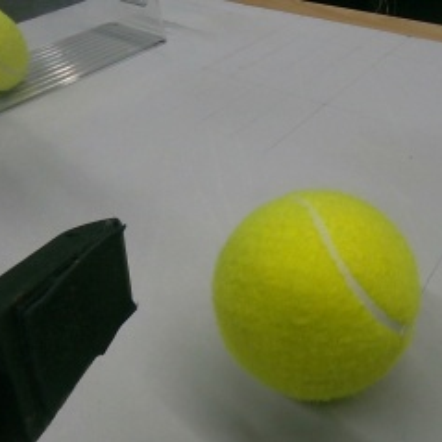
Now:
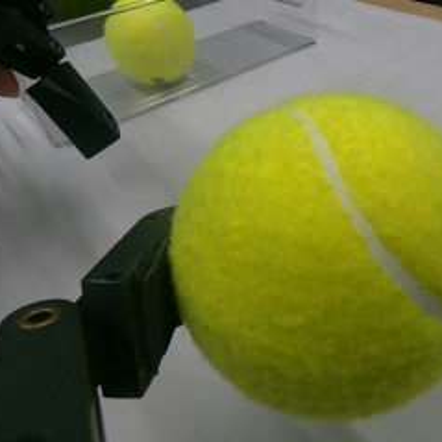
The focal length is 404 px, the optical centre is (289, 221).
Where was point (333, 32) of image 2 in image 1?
[185, 29]
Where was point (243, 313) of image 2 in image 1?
moved
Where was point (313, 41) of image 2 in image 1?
[163, 39]
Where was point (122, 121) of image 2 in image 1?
out of view
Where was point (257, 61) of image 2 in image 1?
[104, 63]
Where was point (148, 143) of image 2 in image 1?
out of view
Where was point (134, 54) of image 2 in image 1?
out of view
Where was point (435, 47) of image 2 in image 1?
[279, 37]
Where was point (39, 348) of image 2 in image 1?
on the gripper
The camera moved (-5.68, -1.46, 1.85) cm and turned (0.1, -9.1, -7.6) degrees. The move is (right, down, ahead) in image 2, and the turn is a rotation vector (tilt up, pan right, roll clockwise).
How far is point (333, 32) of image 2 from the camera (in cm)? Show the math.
Match in image 1: (185, 29)
Lens distortion: small
With the camera's turn undone = (185, 29) rotated by (-0.1, 9.1, 7.6) degrees = (276, 27)
Parallax in x = 276 − 333 = -57 px
Pixels from centre = 276 − 289 = -13 px
Depth = (focal length × move right − pixels from centre × move ahead) ÷ parallax = (404 × (-5.68) − (-13) × 1.85) ÷ (-57) = (-2294.72 − (-24.05)) ÷ (-57) = -2270.67 ÷ (-57) = 39.8 cm
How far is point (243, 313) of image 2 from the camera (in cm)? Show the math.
Match in image 1: it moved, so can't triangulate
Depth by eye ≈ 5.2 cm
